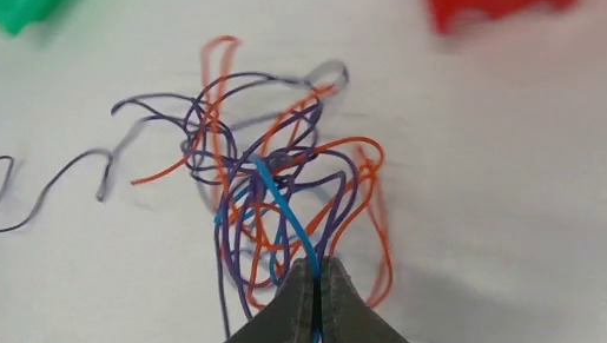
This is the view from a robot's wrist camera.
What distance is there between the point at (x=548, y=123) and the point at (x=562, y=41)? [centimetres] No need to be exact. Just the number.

4

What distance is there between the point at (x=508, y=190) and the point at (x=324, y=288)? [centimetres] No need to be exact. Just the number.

14

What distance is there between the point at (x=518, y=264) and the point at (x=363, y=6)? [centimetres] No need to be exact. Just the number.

15

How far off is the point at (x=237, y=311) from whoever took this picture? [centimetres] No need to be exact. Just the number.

26

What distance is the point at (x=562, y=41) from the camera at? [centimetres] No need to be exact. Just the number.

23

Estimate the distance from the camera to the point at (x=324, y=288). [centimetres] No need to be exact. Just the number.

11

